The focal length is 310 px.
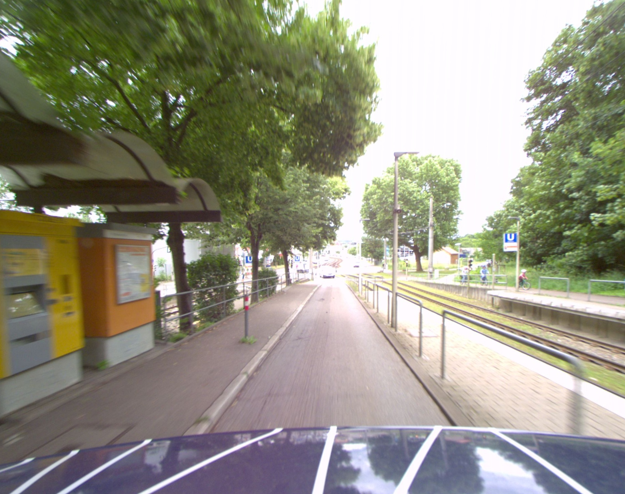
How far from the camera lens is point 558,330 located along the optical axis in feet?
41.0

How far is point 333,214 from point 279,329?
56.1ft

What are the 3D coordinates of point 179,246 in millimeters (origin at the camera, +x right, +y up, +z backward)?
(-3226, -3, -7884)

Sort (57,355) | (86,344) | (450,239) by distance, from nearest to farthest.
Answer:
(57,355), (86,344), (450,239)

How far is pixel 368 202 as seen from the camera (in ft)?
186

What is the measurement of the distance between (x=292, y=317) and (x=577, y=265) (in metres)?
18.1

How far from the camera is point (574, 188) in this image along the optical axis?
49.0 ft

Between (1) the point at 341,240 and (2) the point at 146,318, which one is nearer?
(2) the point at 146,318

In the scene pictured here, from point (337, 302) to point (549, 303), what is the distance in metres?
9.88

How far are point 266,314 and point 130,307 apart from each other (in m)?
6.10

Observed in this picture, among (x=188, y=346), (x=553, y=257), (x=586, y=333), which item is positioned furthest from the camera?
(x=553, y=257)

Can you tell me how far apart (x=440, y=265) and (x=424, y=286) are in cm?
4024

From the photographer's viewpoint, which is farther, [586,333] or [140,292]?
[586,333]

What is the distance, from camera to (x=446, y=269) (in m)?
61.4

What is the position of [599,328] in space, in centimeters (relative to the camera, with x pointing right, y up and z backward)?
(1066, -302, -1051)

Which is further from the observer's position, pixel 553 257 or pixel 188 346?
pixel 553 257

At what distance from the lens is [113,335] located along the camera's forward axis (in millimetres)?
4469

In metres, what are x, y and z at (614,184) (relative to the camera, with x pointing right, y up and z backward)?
(14.26, 2.96, -13.85)

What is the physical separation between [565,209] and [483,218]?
30.3 feet

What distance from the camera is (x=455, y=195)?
51712 mm

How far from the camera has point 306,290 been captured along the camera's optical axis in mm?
20036

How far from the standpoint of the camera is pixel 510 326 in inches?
527

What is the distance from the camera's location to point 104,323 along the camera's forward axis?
4331 millimetres
